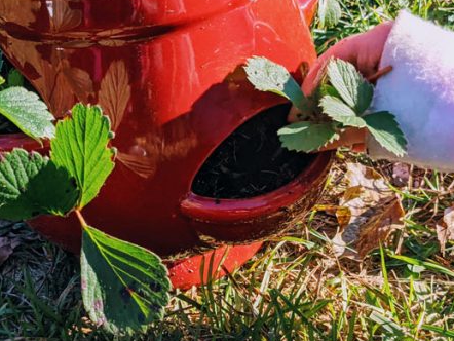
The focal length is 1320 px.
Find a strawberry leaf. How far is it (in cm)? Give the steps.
Location: (121, 282)
Opposite edges: (82, 224), (149, 324)
Size in pixels = sqrt((149 - 82)**2 + (324 - 224)**2) = 120 px
True size ~ 6.3 cm
Distance from the camera = focal length * true size / size in pixels = 1320 * 6.3 / 120 = 69.3 cm
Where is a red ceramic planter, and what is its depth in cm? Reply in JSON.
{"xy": [148, 43], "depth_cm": 70.7}
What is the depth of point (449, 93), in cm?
73.7
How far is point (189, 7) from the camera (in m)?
0.70
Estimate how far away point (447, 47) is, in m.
0.75
